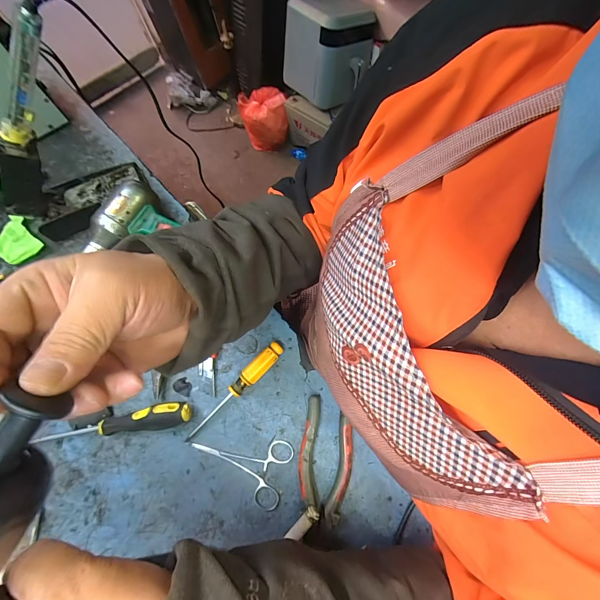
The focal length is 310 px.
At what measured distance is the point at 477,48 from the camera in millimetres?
156

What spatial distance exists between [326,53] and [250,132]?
51.8 cm

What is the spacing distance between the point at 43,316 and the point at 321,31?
5.090 ft

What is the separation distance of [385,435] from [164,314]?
0.189 meters

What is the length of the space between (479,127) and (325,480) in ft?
1.166

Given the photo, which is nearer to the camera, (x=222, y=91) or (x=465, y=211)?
(x=465, y=211)

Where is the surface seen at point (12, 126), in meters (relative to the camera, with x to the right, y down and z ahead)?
(-0.334, -0.203, 0.382)

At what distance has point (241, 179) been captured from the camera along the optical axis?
1.613 m

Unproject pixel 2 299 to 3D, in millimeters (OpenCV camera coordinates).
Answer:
(-150, 0, 165)

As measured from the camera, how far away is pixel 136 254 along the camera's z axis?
0.710ft

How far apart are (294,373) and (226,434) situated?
0.351ft

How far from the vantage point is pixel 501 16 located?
6.14 inches

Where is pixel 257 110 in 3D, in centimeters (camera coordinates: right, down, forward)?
(-19.7, -91.6, 150.3)

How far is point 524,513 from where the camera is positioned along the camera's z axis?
16.1cm

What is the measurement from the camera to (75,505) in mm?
359

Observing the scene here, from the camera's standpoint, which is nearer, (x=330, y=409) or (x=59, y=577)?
(x=59, y=577)

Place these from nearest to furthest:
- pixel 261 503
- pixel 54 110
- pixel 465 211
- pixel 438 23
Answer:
1. pixel 465 211
2. pixel 438 23
3. pixel 261 503
4. pixel 54 110

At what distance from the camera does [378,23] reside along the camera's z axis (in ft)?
4.285

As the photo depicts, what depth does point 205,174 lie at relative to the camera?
5.283 ft

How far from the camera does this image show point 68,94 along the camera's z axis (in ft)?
2.099

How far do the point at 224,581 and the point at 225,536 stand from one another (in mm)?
183

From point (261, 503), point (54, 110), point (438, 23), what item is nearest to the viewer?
point (438, 23)

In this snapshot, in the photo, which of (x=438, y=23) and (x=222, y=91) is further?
(x=222, y=91)
